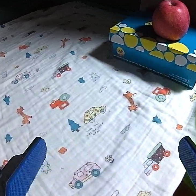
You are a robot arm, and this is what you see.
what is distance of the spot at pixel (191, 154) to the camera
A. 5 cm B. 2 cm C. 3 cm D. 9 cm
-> D
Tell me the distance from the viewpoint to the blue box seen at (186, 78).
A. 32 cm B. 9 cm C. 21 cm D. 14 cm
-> A
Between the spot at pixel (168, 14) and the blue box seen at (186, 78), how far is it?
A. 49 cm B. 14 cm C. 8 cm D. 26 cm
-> B
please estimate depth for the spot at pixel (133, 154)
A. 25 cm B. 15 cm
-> A
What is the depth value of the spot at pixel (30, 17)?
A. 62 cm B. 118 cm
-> A
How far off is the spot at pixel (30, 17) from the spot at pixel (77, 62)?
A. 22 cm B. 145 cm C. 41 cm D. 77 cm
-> C
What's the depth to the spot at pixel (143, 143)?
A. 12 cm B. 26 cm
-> B
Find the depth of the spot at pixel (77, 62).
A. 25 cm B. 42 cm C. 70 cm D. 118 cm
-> B
